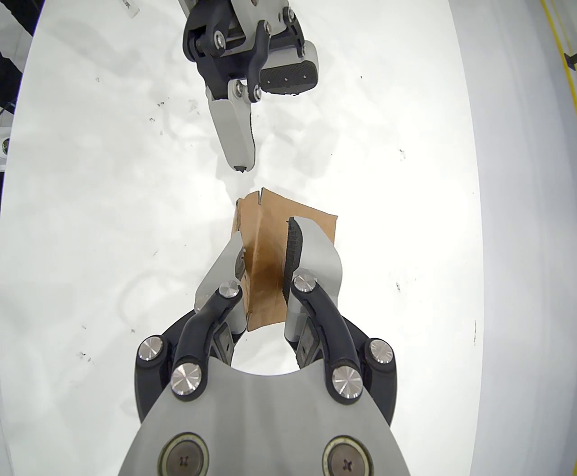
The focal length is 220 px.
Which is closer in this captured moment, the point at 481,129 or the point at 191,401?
the point at 191,401

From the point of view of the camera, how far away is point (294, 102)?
264mm

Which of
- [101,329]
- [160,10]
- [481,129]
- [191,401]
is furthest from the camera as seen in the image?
[481,129]

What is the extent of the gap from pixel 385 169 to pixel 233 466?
1.012 feet

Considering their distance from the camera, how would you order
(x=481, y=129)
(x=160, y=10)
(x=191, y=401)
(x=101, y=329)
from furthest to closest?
(x=481, y=129), (x=160, y=10), (x=101, y=329), (x=191, y=401)

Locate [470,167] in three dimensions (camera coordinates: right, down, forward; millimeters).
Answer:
(295, -97, 300)

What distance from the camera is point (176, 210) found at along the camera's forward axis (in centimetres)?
23.5

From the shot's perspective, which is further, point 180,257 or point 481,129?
point 481,129

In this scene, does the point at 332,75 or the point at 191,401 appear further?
the point at 332,75

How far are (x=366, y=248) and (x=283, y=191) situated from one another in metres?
0.125

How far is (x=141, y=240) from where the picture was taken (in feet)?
0.746

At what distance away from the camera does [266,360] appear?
239mm

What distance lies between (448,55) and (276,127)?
32.2 centimetres

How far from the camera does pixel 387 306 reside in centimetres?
26.6

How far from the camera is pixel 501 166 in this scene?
1.050 ft

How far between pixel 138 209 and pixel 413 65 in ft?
1.372

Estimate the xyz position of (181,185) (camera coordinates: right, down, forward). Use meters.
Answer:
(-0.099, -0.050, 0.237)

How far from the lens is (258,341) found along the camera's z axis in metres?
0.239

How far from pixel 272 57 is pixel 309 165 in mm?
116

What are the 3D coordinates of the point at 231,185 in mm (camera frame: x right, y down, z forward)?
(-48, -52, 246)

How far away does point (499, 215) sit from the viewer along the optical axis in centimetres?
30.5

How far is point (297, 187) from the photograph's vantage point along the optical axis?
0.257 m

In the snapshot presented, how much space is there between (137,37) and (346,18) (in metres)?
0.274
